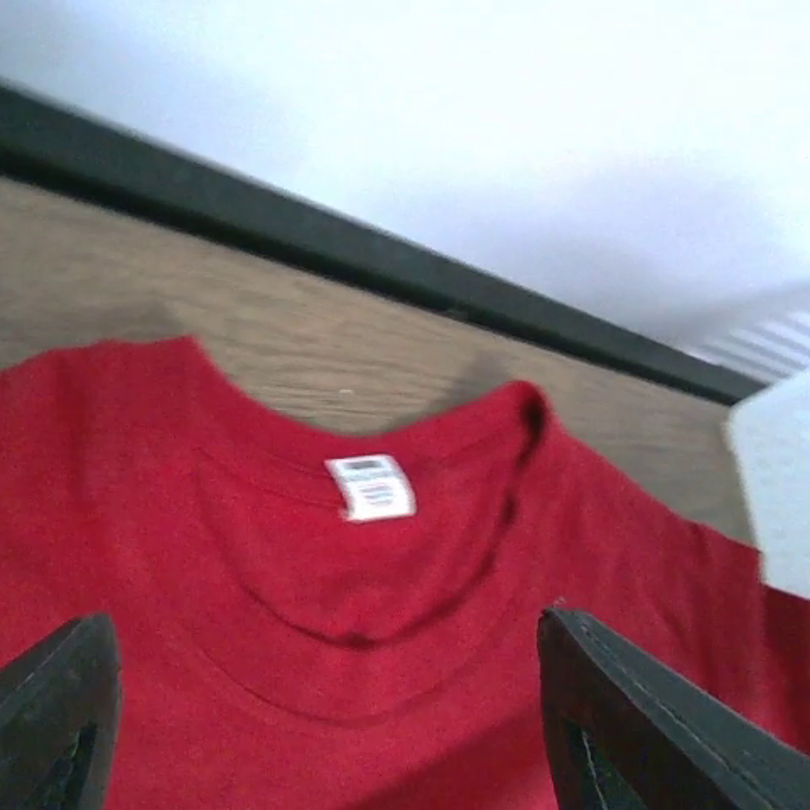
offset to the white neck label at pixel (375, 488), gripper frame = 0.016 m right, 0.040 m down, 0.110 m forward.
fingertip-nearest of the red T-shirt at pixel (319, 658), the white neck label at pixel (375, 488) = The red T-shirt.
